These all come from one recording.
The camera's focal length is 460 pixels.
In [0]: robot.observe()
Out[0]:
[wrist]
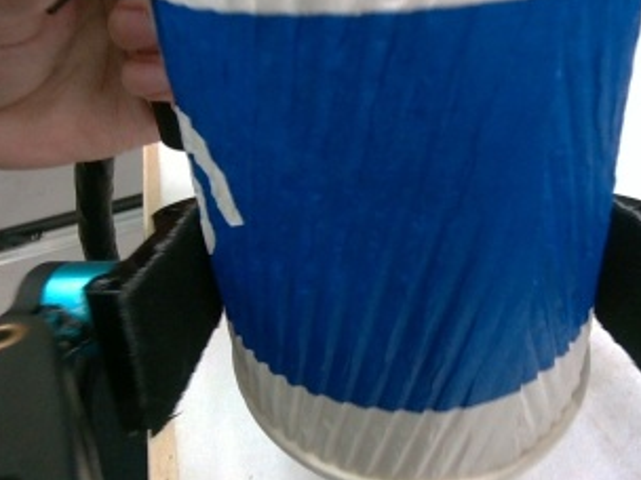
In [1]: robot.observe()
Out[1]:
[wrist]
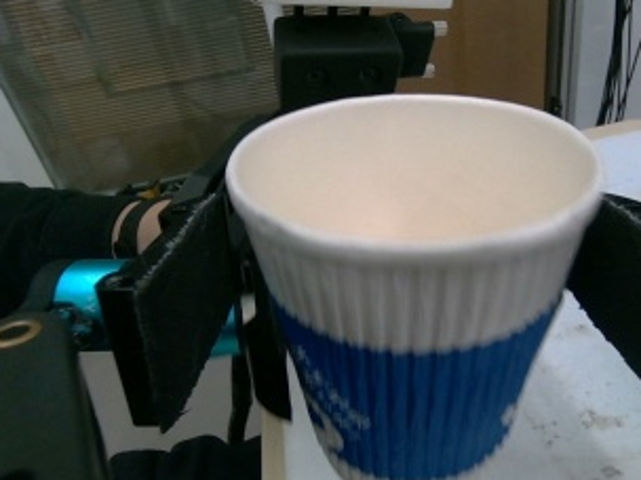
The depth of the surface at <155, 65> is 2137 millimetres.
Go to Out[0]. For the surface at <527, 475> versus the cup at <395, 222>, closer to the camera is the cup at <395, 222>.
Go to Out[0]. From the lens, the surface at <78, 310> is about 81 millimetres away.
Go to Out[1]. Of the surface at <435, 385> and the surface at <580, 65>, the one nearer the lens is the surface at <435, 385>.
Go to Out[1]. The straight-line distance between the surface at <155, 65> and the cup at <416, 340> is 2340 millimetres.
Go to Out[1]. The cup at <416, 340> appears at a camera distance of 68 millimetres.
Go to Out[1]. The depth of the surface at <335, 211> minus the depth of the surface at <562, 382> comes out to -160 millimetres.
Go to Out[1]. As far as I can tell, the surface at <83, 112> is 2150 millimetres from the camera.
